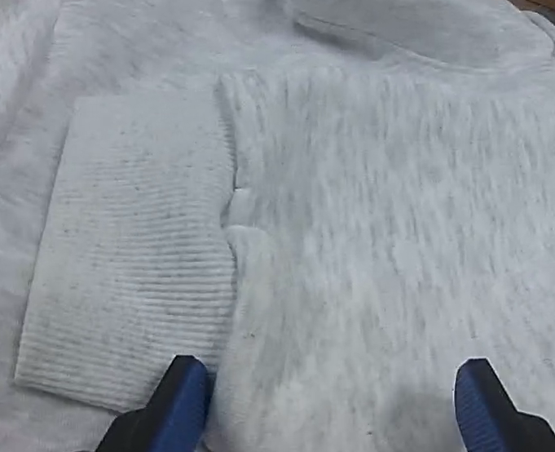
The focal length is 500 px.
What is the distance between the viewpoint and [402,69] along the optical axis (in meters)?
0.221

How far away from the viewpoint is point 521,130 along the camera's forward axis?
190 millimetres

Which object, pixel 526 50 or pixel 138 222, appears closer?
pixel 138 222

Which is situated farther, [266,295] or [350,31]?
[350,31]

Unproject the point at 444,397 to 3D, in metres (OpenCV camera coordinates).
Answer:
(0.043, 0.045, 0.121)

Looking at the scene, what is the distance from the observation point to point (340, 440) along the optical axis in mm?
113

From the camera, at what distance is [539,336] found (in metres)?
0.134

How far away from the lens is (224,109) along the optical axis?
178 millimetres

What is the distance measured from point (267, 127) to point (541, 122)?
121mm

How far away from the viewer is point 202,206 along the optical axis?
0.149 meters

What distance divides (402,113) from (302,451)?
0.424ft

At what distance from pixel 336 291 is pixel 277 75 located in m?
0.094

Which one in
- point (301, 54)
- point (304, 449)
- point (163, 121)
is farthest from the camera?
point (301, 54)

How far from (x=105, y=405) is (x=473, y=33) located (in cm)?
22.6

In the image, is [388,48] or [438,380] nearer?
[438,380]

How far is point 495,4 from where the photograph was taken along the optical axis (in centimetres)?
23.7

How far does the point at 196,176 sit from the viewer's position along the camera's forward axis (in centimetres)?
15.7

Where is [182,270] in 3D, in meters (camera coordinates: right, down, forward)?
(-0.026, 0.012, 0.135)

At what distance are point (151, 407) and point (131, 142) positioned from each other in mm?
97

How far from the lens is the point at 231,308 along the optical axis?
129 millimetres

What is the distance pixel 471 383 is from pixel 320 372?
1.52 inches

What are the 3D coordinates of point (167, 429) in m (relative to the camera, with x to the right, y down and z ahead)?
(-0.022, 0.038, 0.089)

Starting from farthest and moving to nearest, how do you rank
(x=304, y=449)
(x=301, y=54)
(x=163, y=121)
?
1. (x=301, y=54)
2. (x=163, y=121)
3. (x=304, y=449)
